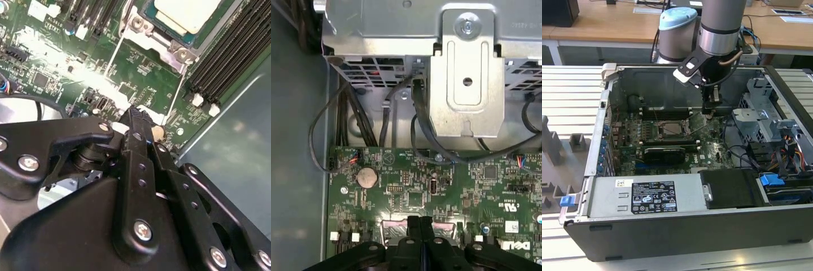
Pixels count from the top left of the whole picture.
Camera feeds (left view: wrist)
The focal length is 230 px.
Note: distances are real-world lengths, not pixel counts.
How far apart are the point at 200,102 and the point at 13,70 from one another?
0.171m

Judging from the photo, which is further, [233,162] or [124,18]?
[233,162]

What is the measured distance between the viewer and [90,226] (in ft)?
0.204

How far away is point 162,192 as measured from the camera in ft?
0.329

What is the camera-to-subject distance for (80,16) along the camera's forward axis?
0.168 m

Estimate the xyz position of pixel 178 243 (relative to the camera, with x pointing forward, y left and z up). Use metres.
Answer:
(0.074, -0.014, -0.035)

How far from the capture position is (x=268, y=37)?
193 millimetres

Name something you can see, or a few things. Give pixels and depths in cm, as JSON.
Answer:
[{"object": "silvery cpu cover", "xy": [139, 23], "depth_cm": 17.4}]

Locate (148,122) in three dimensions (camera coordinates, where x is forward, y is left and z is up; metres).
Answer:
(0.161, -0.009, 0.009)

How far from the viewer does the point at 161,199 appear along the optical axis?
3.59 inches

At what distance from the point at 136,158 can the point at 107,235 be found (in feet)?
0.134

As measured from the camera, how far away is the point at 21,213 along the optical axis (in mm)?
62

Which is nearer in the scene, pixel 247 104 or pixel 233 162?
pixel 247 104

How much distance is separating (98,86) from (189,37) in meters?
0.088

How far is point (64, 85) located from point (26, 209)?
16.0 centimetres

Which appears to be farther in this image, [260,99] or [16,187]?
[260,99]

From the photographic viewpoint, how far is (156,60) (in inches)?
7.82

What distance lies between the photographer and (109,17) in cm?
17.5
